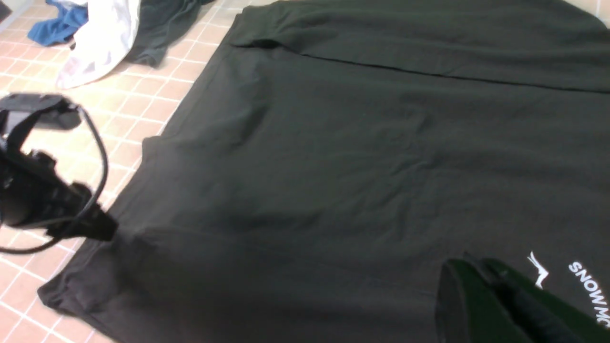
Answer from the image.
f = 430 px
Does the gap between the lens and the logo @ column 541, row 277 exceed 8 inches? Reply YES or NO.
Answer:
YES
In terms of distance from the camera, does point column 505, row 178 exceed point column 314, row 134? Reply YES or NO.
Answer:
NO
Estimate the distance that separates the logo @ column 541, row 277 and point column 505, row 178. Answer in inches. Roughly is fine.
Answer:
I get 4 inches.
